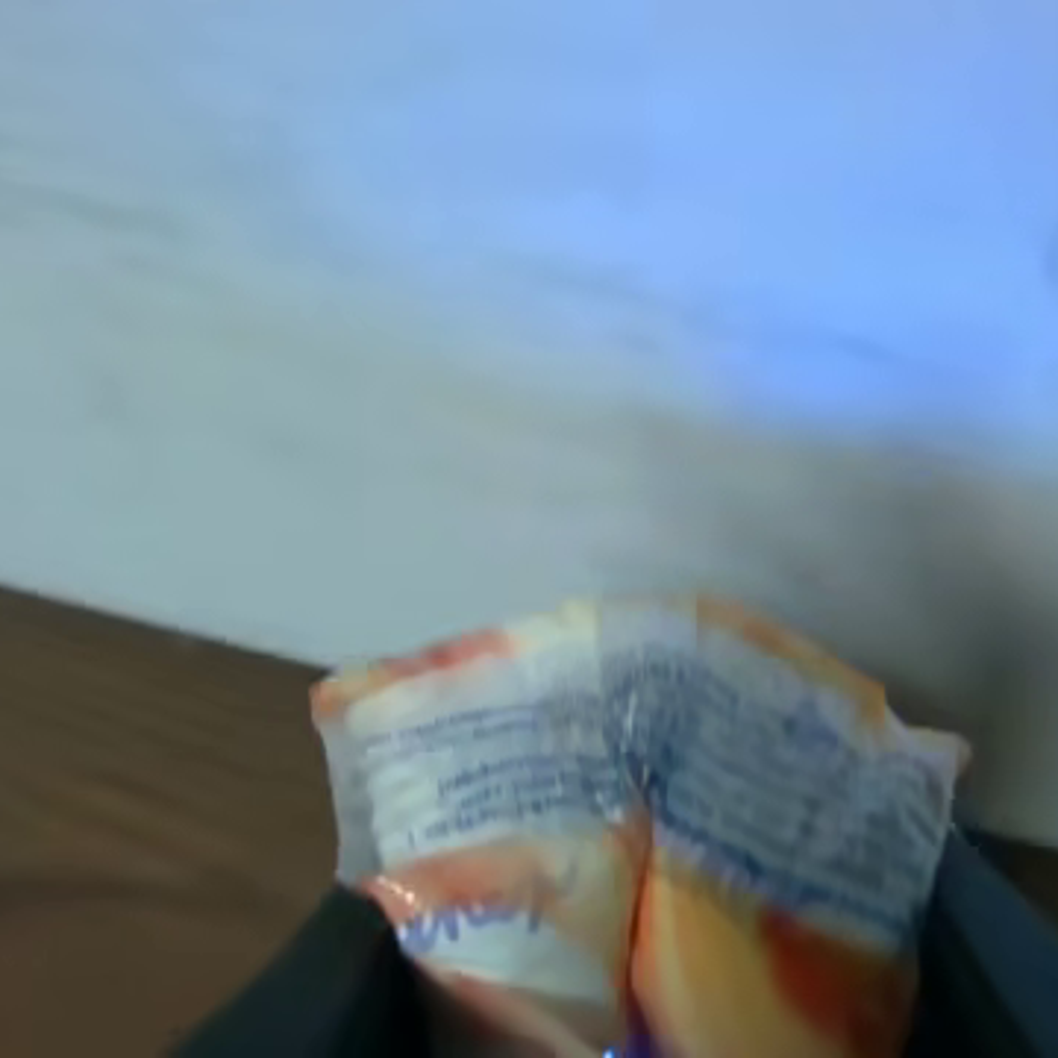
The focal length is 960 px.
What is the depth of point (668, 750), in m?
0.06
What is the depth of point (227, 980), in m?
0.21
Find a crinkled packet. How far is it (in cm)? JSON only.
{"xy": [645, 794], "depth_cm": 6.3}
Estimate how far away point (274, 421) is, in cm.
20.2
